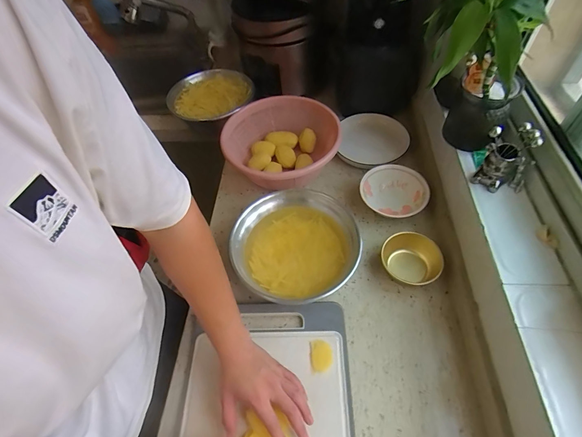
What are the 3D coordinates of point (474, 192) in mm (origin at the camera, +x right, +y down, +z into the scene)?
(343, -48, 601)

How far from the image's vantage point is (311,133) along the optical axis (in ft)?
2.823

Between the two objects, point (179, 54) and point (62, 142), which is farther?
point (179, 54)

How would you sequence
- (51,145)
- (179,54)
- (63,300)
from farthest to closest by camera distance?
(179,54), (63,300), (51,145)

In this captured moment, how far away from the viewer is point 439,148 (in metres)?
0.841

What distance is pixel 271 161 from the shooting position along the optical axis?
83.5 centimetres

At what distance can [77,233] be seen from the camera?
27.4cm

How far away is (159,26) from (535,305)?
138.4 cm

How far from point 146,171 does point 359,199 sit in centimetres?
53.9

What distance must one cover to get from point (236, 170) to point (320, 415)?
57.6 centimetres

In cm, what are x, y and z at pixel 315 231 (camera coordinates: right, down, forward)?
(5.3, 2.8, 68.8)

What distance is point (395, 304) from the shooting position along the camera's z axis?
63.1cm

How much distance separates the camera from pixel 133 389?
1.632 ft

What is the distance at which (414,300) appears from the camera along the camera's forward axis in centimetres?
63.1

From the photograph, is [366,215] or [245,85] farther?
[245,85]

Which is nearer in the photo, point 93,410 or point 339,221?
point 93,410

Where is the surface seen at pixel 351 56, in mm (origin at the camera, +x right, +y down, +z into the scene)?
(185, -498, 987)

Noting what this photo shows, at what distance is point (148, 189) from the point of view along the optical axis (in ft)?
1.132

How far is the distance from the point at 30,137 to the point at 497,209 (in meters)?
0.651

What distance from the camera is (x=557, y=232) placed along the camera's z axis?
1.698 feet

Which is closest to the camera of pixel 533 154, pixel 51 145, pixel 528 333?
pixel 51 145

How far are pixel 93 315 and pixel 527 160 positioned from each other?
0.678m

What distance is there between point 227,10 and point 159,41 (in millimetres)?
290
